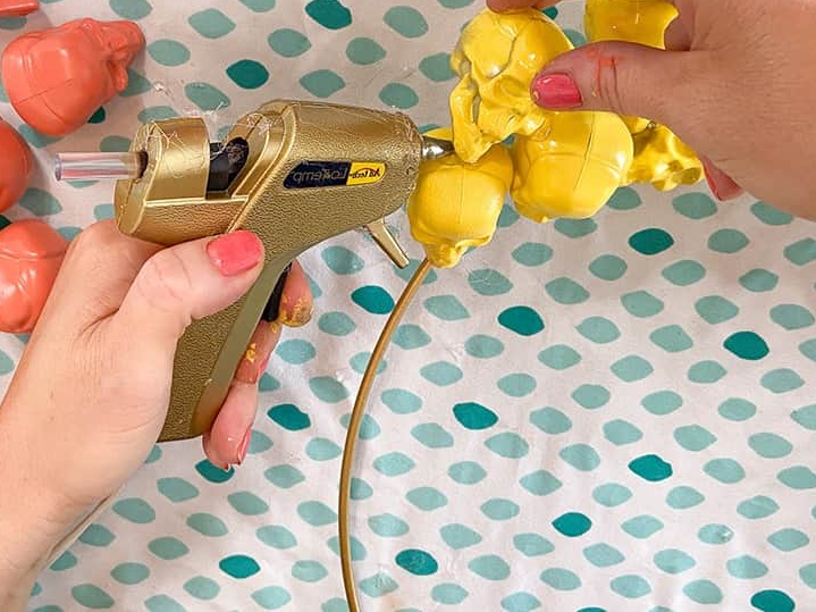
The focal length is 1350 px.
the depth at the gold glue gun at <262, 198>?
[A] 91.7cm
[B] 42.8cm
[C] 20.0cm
B
